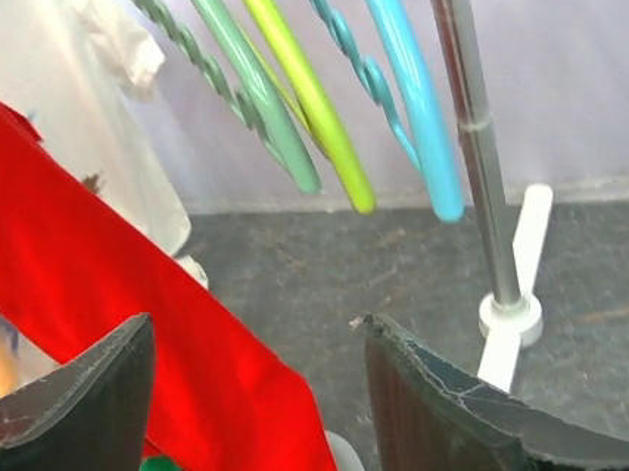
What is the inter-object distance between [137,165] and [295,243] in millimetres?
223

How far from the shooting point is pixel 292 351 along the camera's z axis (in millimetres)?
630

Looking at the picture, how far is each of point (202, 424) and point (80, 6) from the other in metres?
0.439

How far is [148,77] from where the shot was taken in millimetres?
604

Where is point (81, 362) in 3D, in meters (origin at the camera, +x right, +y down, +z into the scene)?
(-0.044, 0.024, 0.104)

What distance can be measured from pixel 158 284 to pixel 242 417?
0.329 ft

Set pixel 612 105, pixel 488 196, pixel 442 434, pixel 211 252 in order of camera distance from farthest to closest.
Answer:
pixel 211 252 > pixel 612 105 > pixel 488 196 > pixel 442 434

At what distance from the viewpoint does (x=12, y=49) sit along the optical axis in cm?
52.3

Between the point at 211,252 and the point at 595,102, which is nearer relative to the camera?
the point at 595,102

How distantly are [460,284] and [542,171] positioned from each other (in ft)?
0.555

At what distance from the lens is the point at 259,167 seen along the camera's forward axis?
772 mm

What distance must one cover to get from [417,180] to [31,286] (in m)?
0.532

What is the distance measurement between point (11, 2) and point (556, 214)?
23.88 inches

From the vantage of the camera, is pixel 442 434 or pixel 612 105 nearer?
pixel 442 434

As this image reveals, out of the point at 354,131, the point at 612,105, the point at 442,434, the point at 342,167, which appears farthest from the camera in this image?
the point at 354,131

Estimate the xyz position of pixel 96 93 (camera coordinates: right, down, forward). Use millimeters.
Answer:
(-228, -149, 591)

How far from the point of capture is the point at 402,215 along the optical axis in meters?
0.740

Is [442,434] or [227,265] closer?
[442,434]

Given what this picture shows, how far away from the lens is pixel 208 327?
0.338 meters

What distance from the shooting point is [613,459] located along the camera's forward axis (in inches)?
2.40

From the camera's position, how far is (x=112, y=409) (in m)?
0.102

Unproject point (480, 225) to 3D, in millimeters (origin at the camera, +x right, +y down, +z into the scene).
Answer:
(136, -7, 487)

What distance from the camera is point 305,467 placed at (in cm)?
34.9
